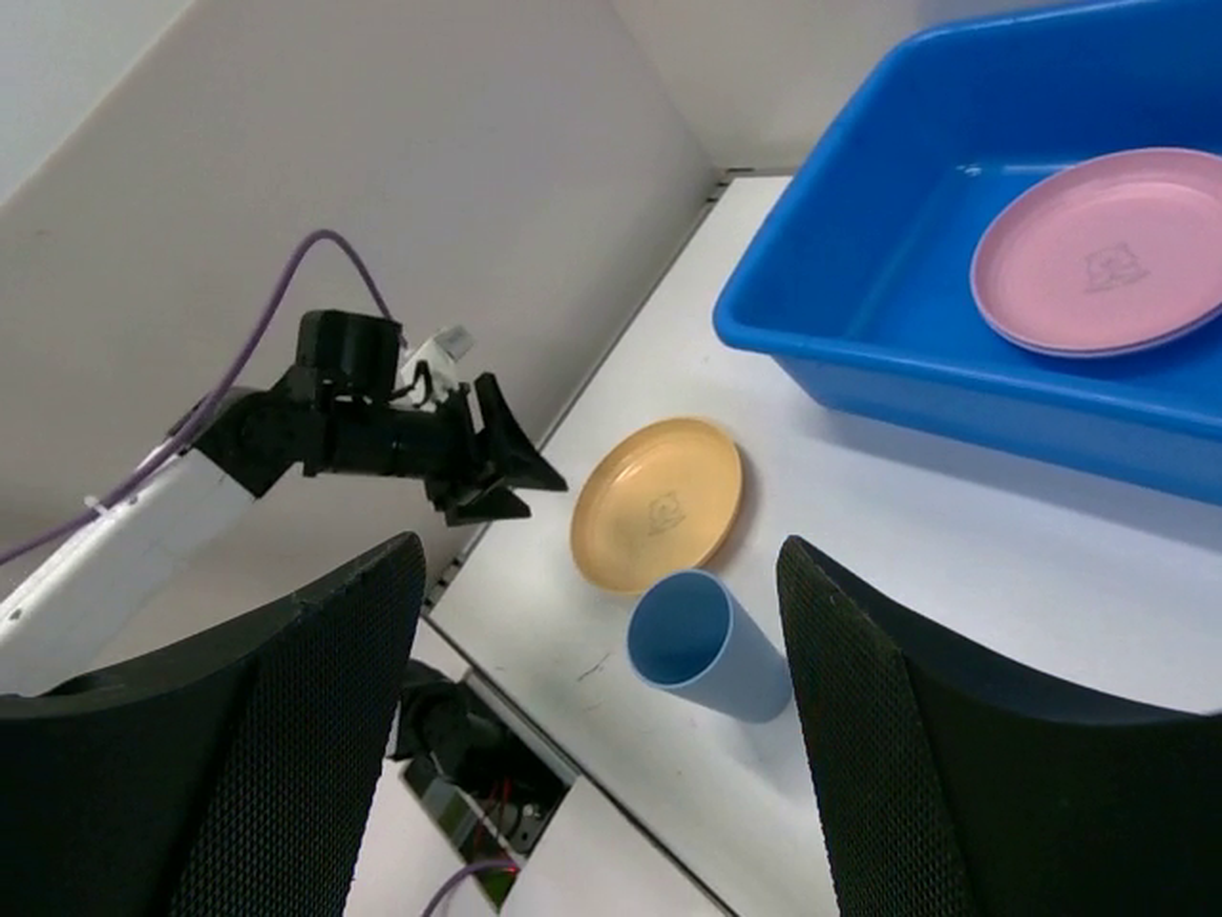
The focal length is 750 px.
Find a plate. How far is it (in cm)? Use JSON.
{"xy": [659, 501], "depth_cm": 76.2}
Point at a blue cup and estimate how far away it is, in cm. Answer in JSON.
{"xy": [697, 648], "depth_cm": 57.6}
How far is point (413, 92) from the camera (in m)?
0.784
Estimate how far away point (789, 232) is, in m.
0.664
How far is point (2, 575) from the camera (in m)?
0.620
